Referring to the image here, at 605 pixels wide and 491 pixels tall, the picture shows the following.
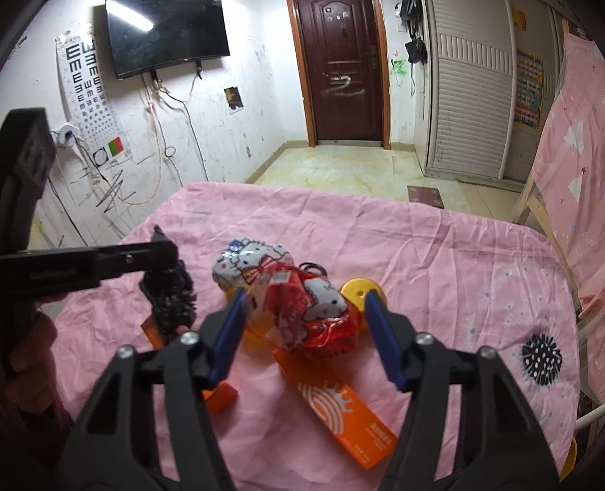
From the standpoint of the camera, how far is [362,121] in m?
2.241

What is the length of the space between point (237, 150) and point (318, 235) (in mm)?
1735

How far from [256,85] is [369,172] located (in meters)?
1.331

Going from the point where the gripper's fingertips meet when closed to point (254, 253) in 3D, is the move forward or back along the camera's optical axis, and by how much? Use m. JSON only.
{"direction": "forward", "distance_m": 0.050}

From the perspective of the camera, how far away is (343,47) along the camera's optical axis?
1743mm

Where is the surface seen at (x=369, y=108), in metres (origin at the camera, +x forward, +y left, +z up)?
(2.126, -0.669, 1.366)

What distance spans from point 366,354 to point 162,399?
155mm

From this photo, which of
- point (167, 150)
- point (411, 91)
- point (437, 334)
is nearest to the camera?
point (437, 334)

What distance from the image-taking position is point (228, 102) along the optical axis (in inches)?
58.18

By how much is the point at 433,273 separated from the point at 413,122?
7.879ft

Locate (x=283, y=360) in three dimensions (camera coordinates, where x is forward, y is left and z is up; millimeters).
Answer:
(123, 13, -72)

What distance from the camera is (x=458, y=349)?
0.125 metres

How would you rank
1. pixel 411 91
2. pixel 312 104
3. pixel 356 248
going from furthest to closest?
pixel 312 104 > pixel 411 91 > pixel 356 248

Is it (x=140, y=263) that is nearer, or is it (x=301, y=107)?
(x=140, y=263)

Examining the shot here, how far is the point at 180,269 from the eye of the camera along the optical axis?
0.447 feet

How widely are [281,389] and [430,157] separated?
199.7 centimetres

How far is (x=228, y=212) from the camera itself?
0.288 meters

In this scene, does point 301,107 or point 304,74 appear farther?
point 301,107

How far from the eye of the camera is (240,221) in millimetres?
268

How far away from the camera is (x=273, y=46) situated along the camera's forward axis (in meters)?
1.784

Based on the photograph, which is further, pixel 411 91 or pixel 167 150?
pixel 411 91

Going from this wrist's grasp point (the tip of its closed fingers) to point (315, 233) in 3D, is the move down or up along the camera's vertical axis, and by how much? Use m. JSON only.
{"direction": "up", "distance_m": 0.041}

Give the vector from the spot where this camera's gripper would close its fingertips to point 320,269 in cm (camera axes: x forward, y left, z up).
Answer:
(7.0, -1.1, 1.0)

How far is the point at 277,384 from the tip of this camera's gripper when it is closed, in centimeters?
6.3

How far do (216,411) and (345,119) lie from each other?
2.614 metres

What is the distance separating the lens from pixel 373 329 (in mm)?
100

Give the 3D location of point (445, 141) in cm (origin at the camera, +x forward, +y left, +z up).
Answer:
(150.9, -111.4, 77.3)
